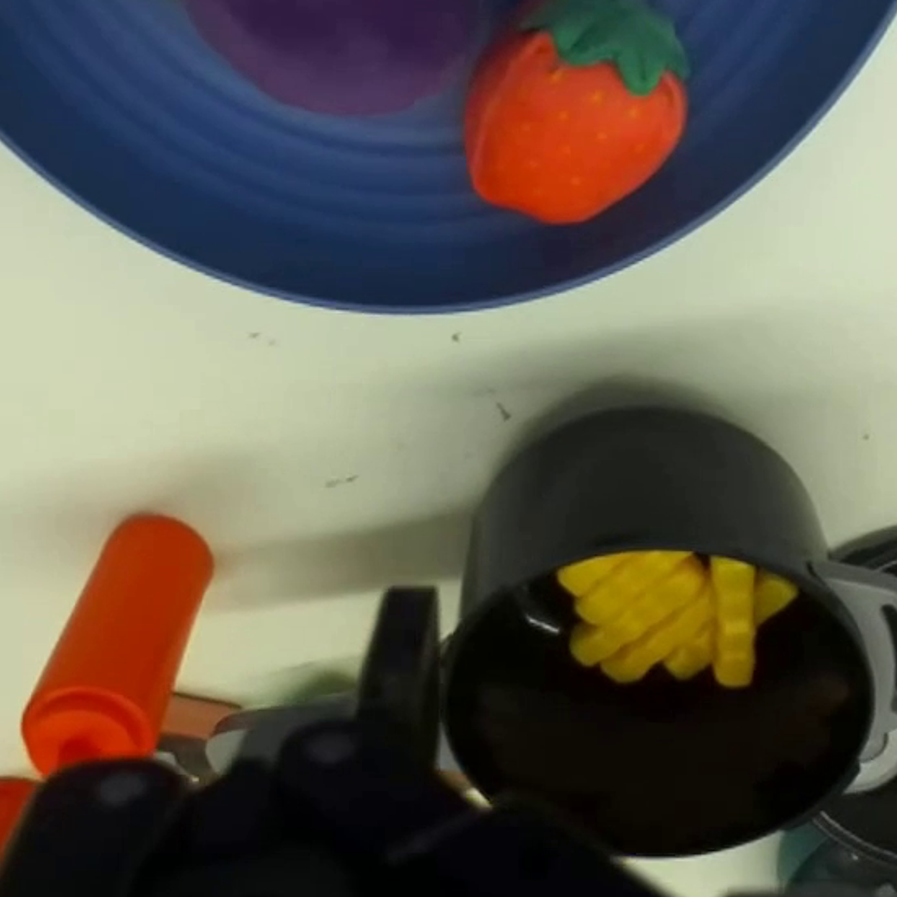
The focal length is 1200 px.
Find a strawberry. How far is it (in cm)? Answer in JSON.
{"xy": [578, 118], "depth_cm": 26.8}
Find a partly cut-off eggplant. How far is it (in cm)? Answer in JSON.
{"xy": [341, 4], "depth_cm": 29.9}
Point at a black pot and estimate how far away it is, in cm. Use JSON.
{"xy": [641, 491], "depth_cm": 30.8}
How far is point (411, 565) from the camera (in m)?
0.397
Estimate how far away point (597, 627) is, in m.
0.392
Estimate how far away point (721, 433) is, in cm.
34.1
